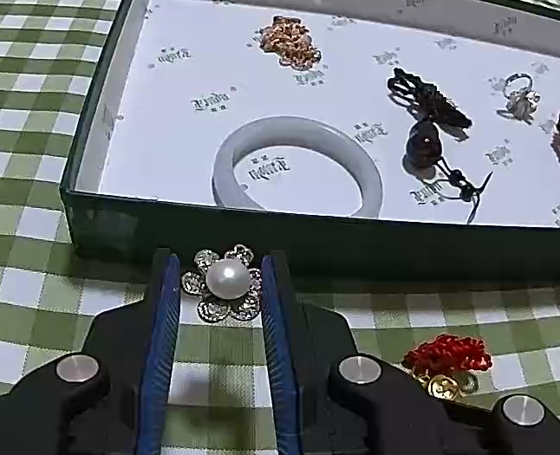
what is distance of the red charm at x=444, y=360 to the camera It's roughly 17 centimeters from the lens.
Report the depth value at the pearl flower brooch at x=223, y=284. Looks like 13 centimeters.
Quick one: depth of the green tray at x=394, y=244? Maybe 18 centimeters.
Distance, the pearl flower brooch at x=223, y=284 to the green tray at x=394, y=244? About 7 centimeters apart.
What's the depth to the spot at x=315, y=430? The camera is 7 centimeters from the spot at x=315, y=430.
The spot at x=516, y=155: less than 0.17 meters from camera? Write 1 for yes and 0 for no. 0
